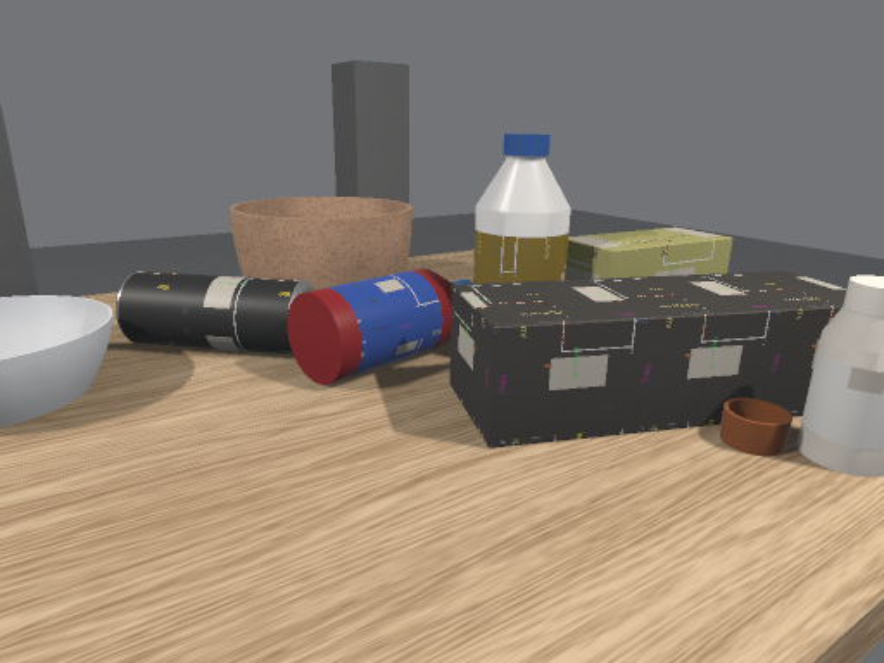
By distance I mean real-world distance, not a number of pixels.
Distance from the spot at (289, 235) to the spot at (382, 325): 168 mm
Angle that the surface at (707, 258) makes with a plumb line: 0°
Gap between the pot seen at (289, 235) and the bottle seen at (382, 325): 75 mm
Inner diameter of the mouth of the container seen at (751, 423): 28 mm
